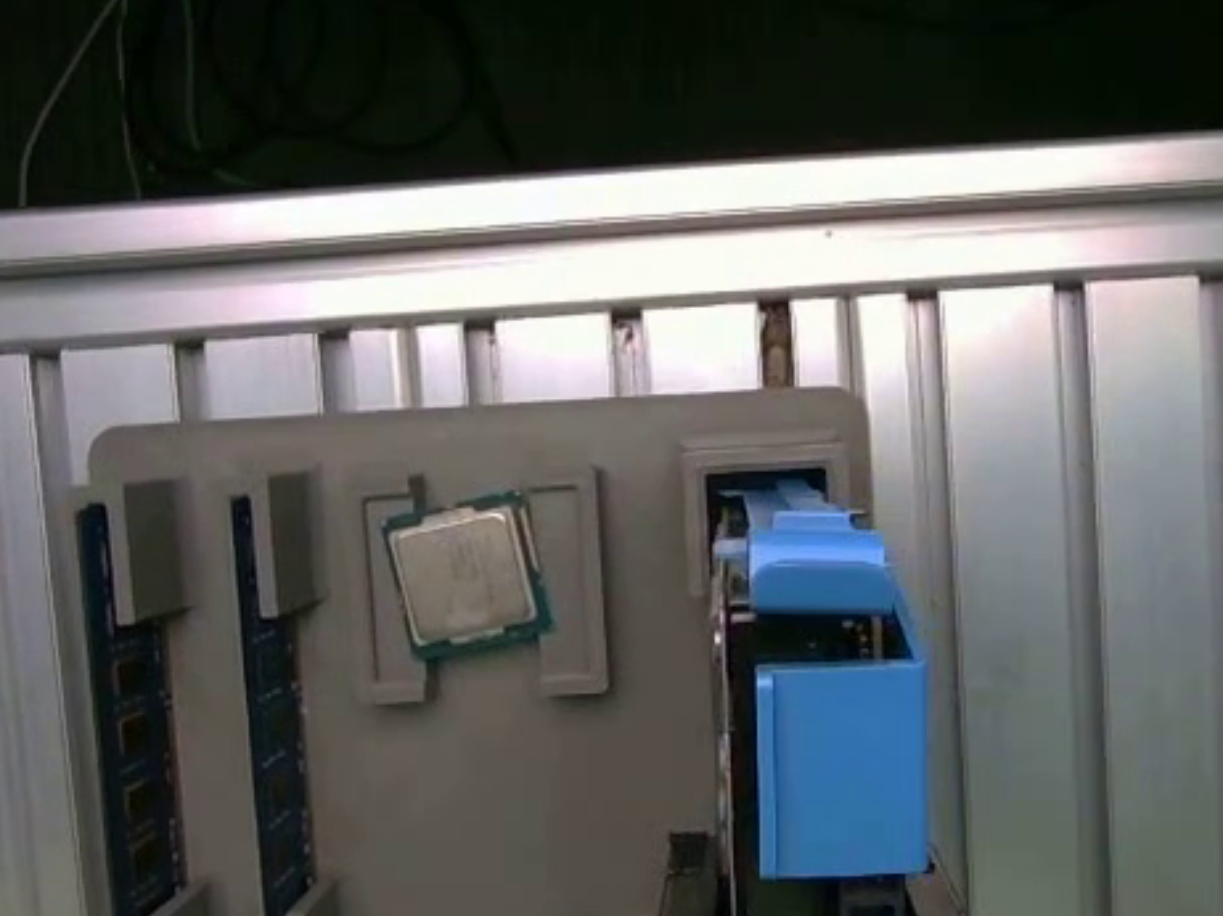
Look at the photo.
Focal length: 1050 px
Q: Measure the width of the small square chip @ (467, 567) from the image.
A: 1.4 in
Q: How far does the camera sit from the small square chip @ (467, 567)?
A: 10.4 in
